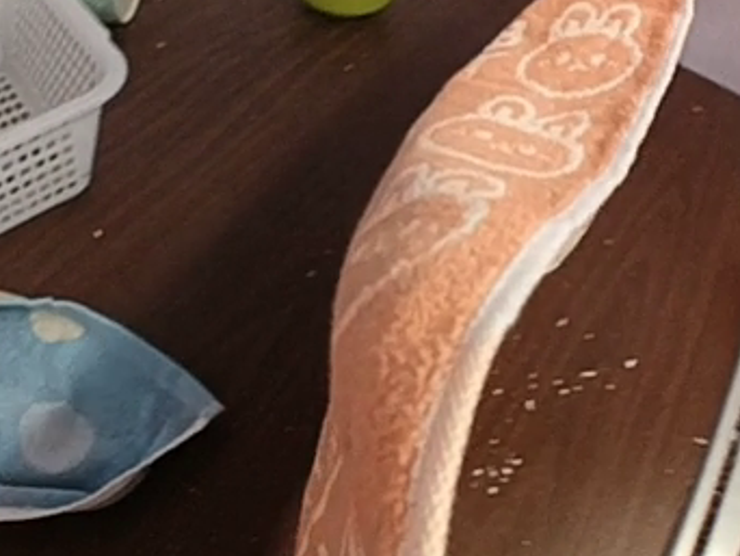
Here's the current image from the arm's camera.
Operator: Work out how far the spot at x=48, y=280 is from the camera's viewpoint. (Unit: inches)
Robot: Approximately 18 inches
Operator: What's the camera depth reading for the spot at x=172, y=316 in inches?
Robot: Approximately 17 inches
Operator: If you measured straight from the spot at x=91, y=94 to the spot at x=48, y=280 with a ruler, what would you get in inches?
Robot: Approximately 5 inches
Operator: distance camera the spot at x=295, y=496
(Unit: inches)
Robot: Approximately 15 inches
